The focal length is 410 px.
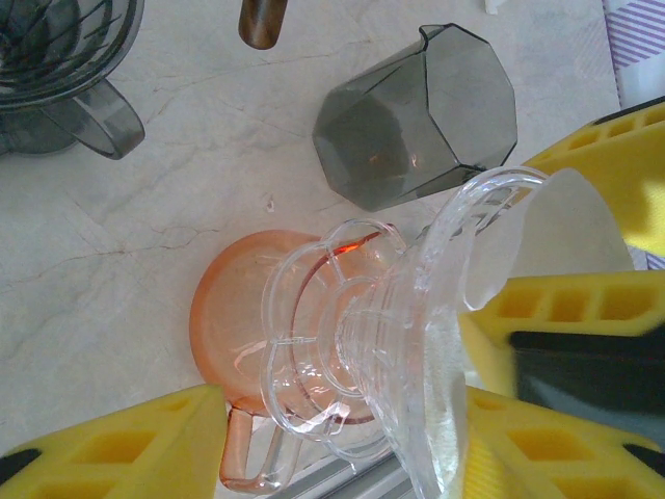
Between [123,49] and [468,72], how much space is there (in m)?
0.171

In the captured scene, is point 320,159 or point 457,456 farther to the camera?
point 320,159

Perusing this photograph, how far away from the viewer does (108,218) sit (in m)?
0.200

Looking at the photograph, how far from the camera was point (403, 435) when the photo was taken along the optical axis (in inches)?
3.43

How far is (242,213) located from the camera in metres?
0.241

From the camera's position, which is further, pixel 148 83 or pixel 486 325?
pixel 148 83

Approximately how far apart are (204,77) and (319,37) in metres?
0.097

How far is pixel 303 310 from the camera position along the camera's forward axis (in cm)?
15.5

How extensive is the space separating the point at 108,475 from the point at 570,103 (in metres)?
0.594

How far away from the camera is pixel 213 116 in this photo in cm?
23.6

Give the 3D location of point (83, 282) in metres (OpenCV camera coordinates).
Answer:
(-0.115, 0.015, 0.192)

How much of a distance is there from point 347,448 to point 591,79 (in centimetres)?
59.9

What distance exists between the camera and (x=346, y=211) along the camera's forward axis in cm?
28.5

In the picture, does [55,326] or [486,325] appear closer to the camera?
[486,325]

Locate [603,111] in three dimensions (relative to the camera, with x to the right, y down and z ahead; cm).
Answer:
(38.0, -19.1, 55.3)

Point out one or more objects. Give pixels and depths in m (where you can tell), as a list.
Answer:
- clear plastic dripper (395,344)
- white coffee filter (587,222): 0.124 m
- orange glass cup (234,323)

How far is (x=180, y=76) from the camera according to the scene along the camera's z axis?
0.227 metres

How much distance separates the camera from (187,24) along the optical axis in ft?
0.760
